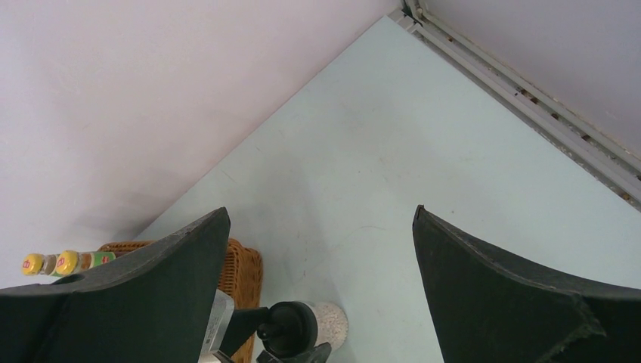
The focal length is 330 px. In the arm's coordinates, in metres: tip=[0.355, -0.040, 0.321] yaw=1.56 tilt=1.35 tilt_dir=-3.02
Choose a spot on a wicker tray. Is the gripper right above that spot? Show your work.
Wicker tray: pixel (241, 275)
Spot straight below the gripper: (443, 285)
Error right in the picture ≈ -0.265 m
Error up in the picture ≈ 0.022 m
Picture right, in the arm's axes = (cos(yaw), sin(yaw)) = (cos(1.56), sin(1.56)) = (0.011, 1.000)
Picture up, in the arm's axes = (-sin(yaw), cos(yaw)) = (-1.000, 0.011)
Move = error right × picture right + error up × picture up = -0.265 × (0.011, 1.000) + 0.022 × (-1.000, 0.011) = (-0.025, -0.265) m
Target = tip + move = (0.355, -0.040) + (-0.025, -0.265) = (0.330, -0.305) m
Distance to move = √((-0.025)² + (-0.265)²) = 0.266 m
Lined up (within 0.02 m)? 0.266 ≥ 0.02, so no
